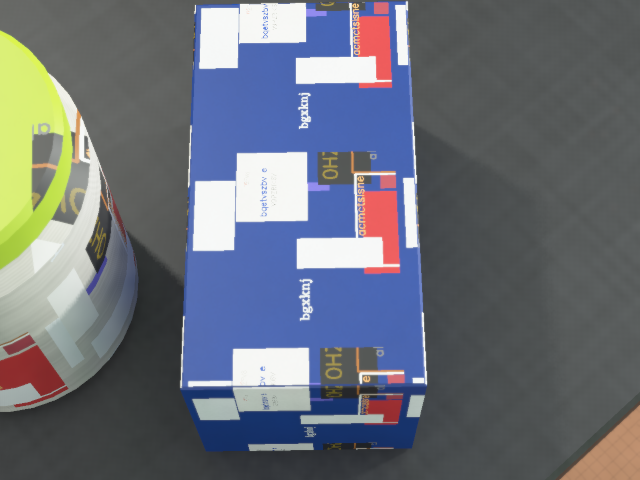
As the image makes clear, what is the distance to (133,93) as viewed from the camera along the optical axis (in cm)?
44.2

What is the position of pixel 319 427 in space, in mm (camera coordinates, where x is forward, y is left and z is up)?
(359, 0, -58)

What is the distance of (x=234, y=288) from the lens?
0.333 m

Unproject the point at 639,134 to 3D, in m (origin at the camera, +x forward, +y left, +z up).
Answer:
(0.432, -0.118, 0.039)

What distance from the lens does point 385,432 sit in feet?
1.199

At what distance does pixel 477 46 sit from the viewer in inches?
17.67

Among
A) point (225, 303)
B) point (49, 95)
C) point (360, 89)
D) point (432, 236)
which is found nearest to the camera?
point (49, 95)

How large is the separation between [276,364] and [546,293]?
4.90 inches

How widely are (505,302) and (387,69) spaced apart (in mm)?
97

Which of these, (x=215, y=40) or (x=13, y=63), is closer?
(x=13, y=63)

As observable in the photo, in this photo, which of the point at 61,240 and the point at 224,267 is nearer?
the point at 61,240

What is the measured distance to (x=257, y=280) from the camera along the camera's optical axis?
1.094 feet

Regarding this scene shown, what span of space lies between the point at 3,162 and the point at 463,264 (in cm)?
17.4

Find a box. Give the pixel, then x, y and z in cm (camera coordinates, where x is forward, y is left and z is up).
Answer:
[303,230], at (34.0, 0.5, 0.3)

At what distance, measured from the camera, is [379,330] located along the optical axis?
32.7 centimetres

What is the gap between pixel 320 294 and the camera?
332 millimetres

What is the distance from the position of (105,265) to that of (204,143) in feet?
0.156

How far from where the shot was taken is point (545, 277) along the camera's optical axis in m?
0.410
